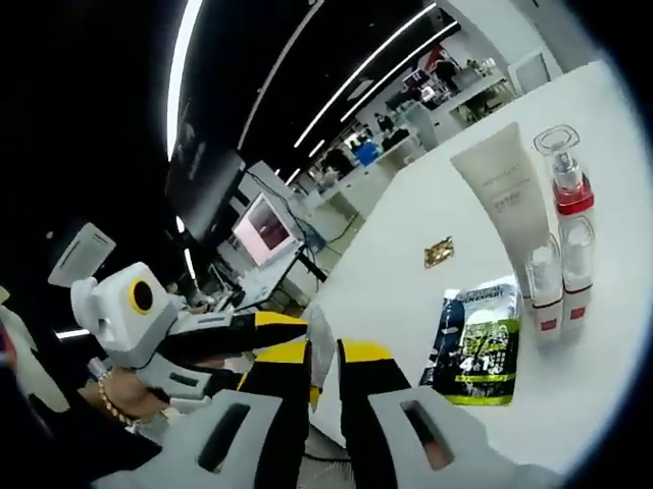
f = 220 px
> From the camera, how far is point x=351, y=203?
312.4 cm
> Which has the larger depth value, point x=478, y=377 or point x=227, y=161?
point x=227, y=161
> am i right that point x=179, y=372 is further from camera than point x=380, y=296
no
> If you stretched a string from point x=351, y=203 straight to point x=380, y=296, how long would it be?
282.6 cm
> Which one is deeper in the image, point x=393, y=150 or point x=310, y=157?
point x=310, y=157
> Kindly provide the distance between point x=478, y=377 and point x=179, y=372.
26.3 cm
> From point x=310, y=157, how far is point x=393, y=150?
301.1 cm
